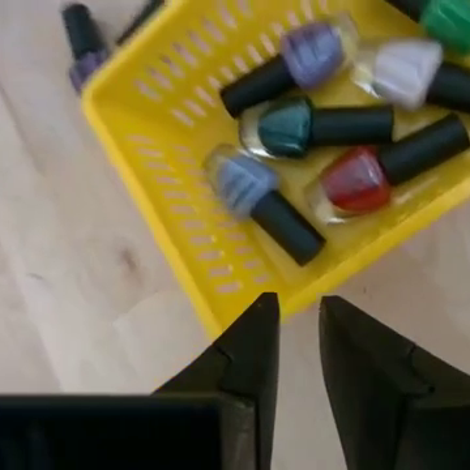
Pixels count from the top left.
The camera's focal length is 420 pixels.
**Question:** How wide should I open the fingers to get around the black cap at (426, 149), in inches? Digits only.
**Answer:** 0.6

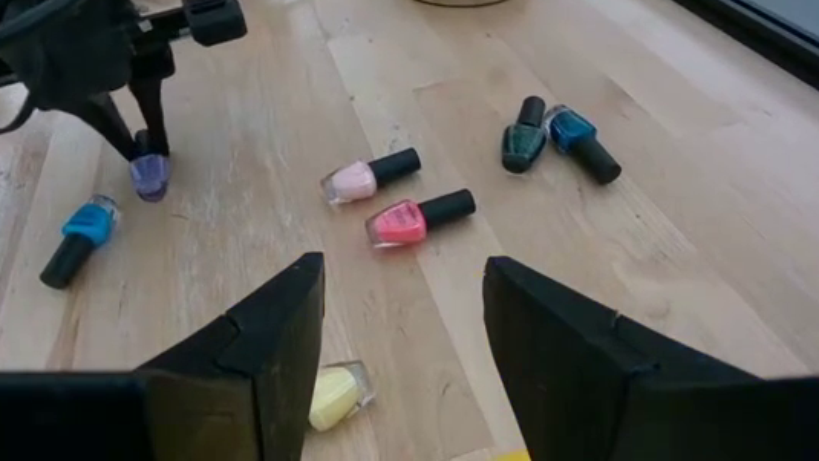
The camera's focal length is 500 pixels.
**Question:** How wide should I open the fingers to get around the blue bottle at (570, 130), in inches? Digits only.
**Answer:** 0.9

